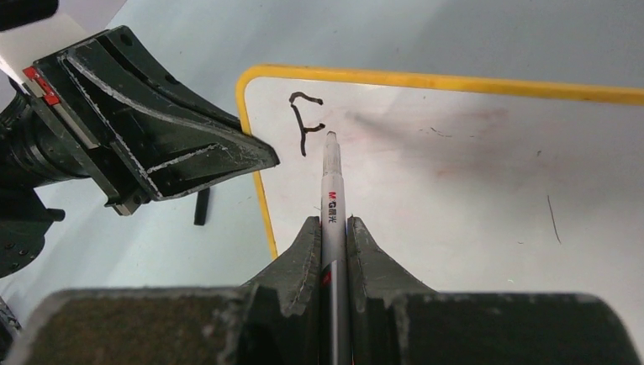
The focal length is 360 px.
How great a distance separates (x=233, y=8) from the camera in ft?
1.505

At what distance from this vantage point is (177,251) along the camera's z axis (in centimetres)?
39.0

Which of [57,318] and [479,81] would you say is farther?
[479,81]

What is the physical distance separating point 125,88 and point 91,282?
30.5 cm

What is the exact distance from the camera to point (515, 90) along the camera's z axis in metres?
0.154

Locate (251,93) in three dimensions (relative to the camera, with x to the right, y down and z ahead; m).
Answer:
(-0.039, -0.049, 0.203)

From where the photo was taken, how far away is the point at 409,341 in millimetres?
33

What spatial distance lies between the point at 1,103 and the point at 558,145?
676 millimetres

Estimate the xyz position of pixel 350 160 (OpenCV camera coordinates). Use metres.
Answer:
(0.017, -0.013, 0.210)

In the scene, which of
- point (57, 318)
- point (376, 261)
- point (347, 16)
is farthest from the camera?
point (347, 16)

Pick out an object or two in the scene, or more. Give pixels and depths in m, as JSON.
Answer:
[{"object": "white marker", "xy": [329, 182], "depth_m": 0.149}]

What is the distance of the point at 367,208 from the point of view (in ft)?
0.753

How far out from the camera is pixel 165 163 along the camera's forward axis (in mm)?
223

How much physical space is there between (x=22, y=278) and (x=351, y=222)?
490mm

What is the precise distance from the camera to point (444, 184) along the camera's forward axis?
7.93 inches

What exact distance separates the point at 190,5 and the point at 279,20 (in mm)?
138

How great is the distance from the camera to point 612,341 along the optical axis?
0.031 metres

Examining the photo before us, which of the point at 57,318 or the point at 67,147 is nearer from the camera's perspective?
the point at 57,318
